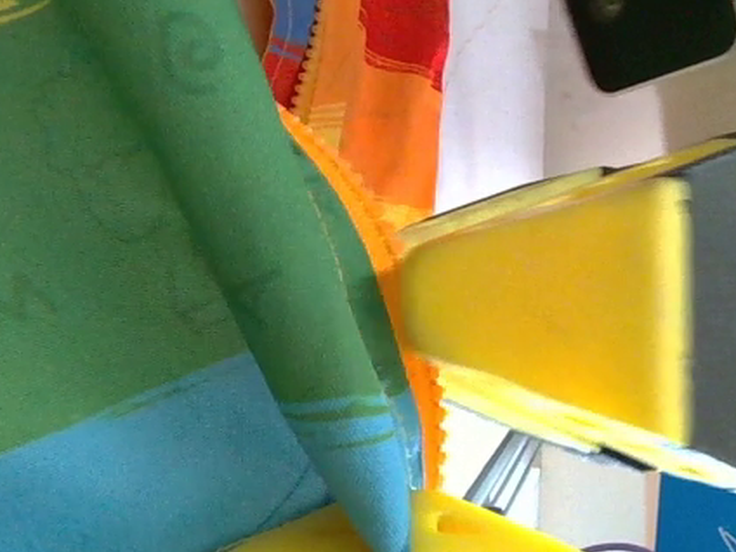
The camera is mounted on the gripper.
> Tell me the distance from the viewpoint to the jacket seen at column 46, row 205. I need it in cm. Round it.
About 7 cm from the camera.
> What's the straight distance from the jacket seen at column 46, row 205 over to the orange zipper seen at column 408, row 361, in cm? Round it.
roughly 5 cm
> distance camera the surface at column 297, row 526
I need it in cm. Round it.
8 cm from the camera.
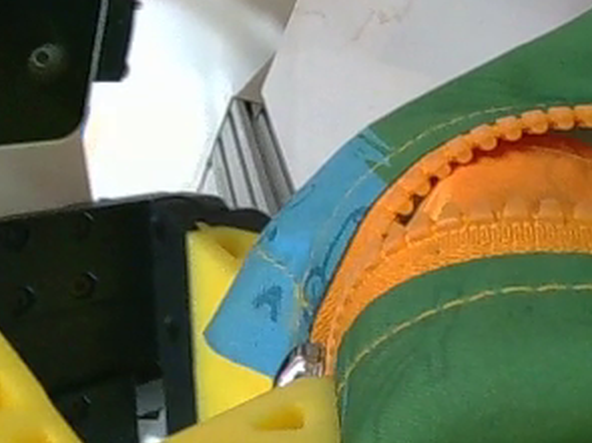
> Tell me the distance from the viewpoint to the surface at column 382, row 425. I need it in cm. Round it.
About 7 cm from the camera.
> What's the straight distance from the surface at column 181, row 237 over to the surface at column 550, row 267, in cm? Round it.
roughly 13 cm
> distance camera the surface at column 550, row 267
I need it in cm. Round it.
8 cm from the camera.
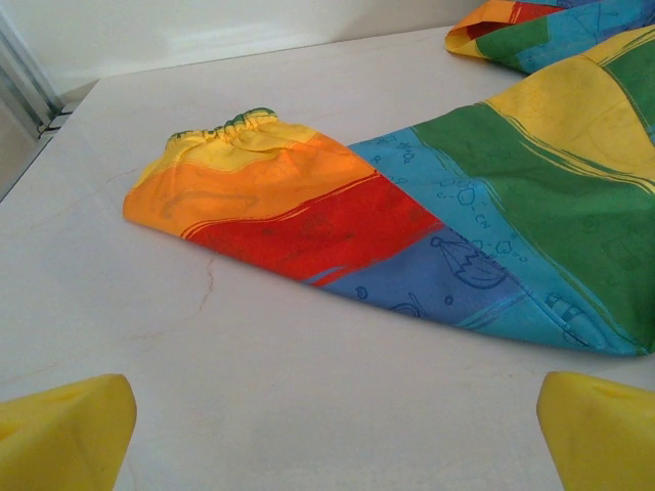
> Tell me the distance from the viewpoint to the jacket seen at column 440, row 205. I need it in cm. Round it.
About 21 cm from the camera.
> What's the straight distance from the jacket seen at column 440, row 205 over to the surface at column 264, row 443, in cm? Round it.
roughly 14 cm
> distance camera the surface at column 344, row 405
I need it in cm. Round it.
16 cm from the camera.
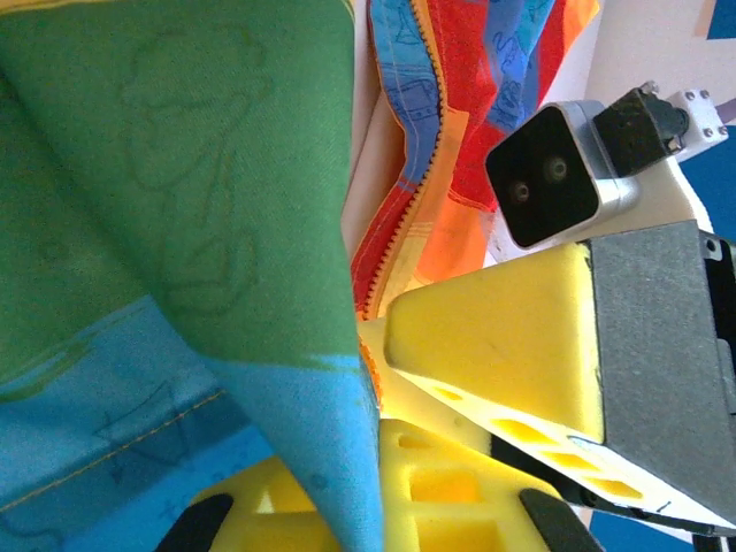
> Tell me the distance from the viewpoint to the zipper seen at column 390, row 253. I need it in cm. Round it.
About 20 cm from the camera.
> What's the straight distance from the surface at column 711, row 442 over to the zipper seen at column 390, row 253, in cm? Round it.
roughly 14 cm
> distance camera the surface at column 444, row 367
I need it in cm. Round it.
8 cm from the camera.
